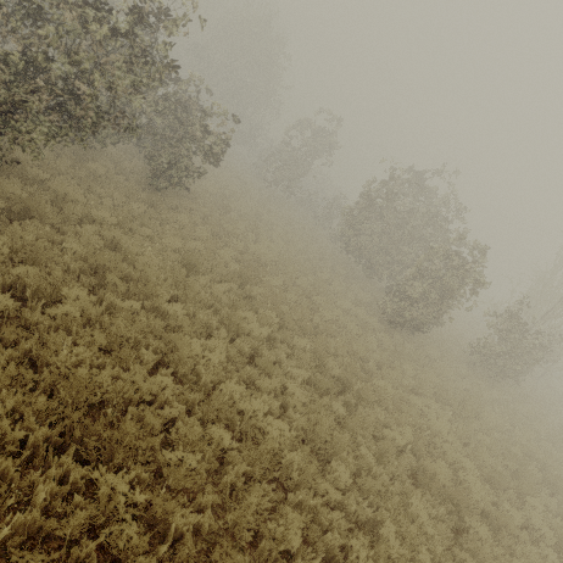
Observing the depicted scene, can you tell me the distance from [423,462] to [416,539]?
2.06m

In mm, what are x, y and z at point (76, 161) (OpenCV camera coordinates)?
(-6913, -3987, 13554)

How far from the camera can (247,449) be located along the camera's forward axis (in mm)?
5468

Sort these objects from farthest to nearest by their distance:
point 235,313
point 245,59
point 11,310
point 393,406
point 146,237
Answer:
point 245,59 > point 146,237 > point 393,406 > point 235,313 > point 11,310

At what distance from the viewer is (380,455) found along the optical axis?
780 cm

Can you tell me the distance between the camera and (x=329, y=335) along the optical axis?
11826mm

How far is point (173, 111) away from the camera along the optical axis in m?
14.2

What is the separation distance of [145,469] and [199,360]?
2.52 meters

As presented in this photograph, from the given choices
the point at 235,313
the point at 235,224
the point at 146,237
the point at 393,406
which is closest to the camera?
the point at 235,313

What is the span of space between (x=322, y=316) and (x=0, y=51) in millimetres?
10222

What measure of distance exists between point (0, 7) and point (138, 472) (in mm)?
8514

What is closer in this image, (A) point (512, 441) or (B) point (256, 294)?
(B) point (256, 294)

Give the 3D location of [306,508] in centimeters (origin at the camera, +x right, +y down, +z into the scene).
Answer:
(38, 344, 561)

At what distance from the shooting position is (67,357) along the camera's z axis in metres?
5.44

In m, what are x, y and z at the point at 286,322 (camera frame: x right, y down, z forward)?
(0.16, 1.16, 10.70)

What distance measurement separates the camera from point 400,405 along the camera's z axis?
34.1ft

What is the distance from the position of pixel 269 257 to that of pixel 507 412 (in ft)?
37.0

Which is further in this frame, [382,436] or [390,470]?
[382,436]

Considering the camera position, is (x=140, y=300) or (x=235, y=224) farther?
(x=235, y=224)

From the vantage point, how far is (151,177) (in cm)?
1469

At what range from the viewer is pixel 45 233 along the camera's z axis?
8.16 meters

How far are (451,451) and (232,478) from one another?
603 cm

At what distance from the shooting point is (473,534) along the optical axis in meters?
6.95
